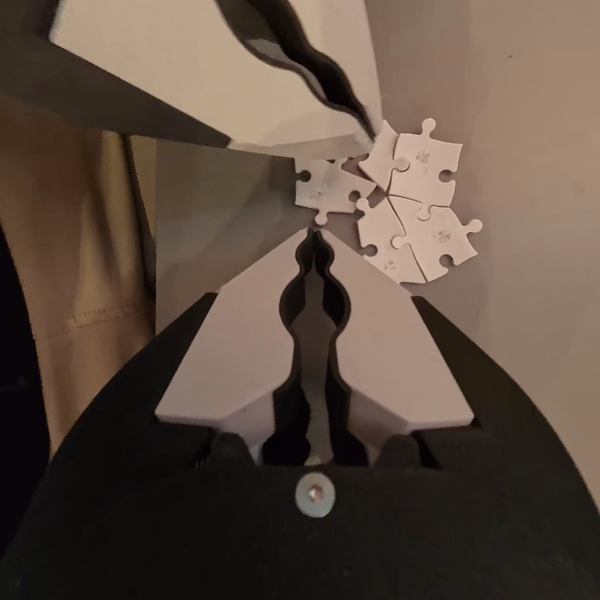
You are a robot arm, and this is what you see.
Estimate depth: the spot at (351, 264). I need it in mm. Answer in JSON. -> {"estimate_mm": 107}
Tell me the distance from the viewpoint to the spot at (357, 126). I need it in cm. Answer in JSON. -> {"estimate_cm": 10.1}
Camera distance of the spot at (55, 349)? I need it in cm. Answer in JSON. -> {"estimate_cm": 19.9}
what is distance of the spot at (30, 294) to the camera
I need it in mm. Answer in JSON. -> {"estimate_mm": 192}
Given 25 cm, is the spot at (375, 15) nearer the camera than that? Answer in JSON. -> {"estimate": true}
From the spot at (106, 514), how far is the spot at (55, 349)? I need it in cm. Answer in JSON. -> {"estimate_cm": 18.3}
